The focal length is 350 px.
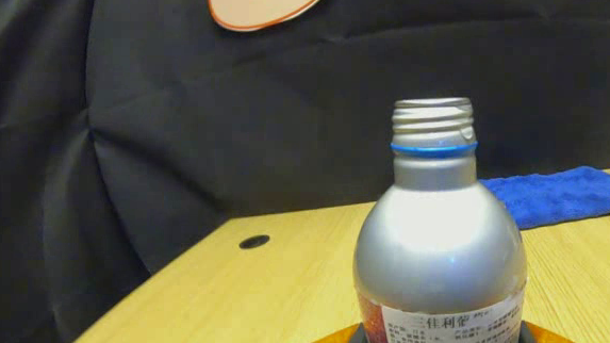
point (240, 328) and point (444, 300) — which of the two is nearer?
point (444, 300)

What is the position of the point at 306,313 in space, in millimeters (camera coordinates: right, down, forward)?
(-8, 145, 290)

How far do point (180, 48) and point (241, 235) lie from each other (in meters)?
0.380

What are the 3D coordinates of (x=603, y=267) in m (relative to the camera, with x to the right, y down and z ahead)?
(0.233, 0.091, 0.186)

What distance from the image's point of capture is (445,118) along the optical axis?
88 mm

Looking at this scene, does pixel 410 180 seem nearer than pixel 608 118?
Yes

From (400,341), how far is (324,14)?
1.596 feet

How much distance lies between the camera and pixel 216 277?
16.83 inches

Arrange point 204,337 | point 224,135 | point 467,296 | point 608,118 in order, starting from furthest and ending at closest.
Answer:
point 224,135, point 608,118, point 204,337, point 467,296

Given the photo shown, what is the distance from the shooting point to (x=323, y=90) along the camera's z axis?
0.502 meters

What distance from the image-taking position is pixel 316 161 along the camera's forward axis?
1.812ft

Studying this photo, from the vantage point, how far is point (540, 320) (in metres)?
0.169

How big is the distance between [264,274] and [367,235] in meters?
0.326

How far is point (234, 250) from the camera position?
0.507m

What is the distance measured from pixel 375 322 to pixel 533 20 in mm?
485

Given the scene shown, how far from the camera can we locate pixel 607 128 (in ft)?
1.211

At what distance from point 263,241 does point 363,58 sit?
33.7 cm

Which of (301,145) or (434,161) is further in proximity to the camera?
(301,145)

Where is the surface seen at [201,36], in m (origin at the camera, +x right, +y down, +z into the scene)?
(-0.197, -0.253, 0.529)

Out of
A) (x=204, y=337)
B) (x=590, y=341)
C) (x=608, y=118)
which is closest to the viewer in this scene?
(x=590, y=341)

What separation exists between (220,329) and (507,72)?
50.7 cm

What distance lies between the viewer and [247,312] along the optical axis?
31.9 centimetres

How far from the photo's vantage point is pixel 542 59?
1.220ft
